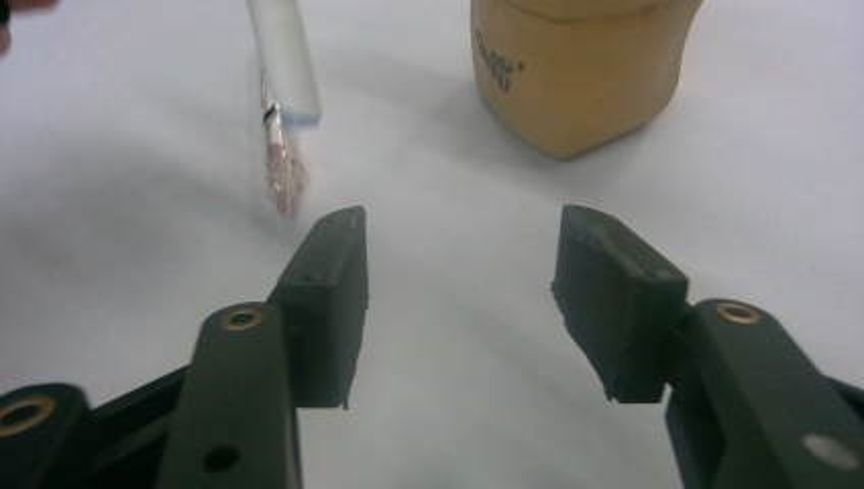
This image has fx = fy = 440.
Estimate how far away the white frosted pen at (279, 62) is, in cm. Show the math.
Actual size ≈ 2.5 cm
Edge pixels: (264, 66), (309, 56)
Size in the image = sqrt((309 - 264)^2 + (66 - 56)^2) = 46 px
Distance = focal length * actual size / size in the image = 440 * 2.5 / 46 = 23.9 cm
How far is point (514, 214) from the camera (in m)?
0.164
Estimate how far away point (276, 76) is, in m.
0.230
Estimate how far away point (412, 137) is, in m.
0.195
